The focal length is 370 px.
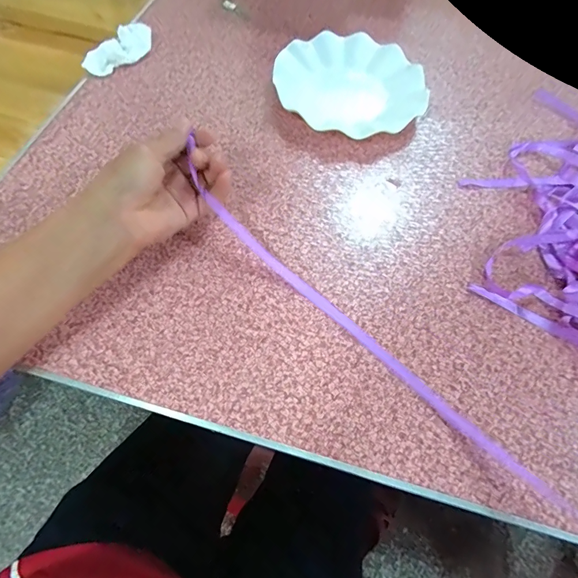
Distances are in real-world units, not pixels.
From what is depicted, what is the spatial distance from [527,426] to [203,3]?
2.162 feet

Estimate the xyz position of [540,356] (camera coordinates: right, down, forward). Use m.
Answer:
(0.225, 0.060, 0.331)

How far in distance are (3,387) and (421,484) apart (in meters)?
1.03

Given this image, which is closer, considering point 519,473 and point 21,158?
point 519,473

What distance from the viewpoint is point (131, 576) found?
356 millimetres

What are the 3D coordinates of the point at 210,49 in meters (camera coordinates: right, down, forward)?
(-0.105, -0.320, 0.495)

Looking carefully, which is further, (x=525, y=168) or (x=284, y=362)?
(x=525, y=168)

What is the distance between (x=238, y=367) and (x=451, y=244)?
9.72 inches

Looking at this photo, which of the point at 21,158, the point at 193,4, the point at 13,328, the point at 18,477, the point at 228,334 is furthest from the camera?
the point at 18,477

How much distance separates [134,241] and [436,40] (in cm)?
52.5

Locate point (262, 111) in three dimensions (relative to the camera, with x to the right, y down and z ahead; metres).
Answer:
(-0.033, -0.215, 0.449)

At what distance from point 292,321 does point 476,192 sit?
0.860 ft

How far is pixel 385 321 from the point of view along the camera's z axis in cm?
33.8

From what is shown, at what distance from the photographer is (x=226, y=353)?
1.032 feet

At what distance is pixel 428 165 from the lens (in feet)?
1.41

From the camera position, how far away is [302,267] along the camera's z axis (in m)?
0.36

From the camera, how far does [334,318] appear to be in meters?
0.34

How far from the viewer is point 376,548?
87.3 cm

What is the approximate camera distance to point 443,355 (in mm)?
326

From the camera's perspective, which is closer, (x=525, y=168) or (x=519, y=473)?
(x=519, y=473)

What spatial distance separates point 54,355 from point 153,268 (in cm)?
10.8

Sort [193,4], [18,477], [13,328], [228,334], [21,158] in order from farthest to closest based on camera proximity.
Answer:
[18,477] > [193,4] > [21,158] > [228,334] > [13,328]

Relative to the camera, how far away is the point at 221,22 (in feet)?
1.71
